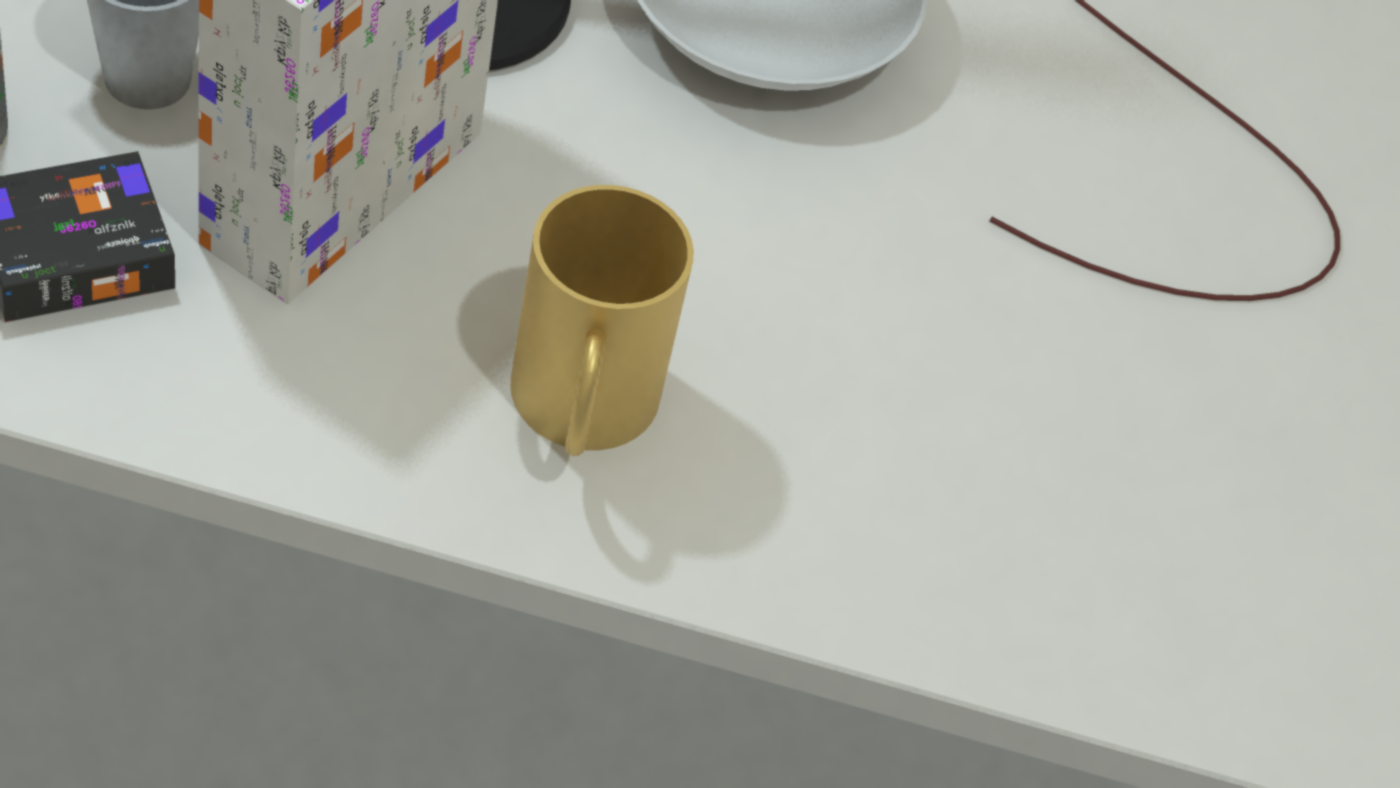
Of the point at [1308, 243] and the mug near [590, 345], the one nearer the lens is the mug near [590, 345].
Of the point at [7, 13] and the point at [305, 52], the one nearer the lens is the point at [305, 52].
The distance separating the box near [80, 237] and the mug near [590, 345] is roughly twenty-eight centimetres.
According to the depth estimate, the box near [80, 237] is one hundred thirty-one centimetres from the camera.
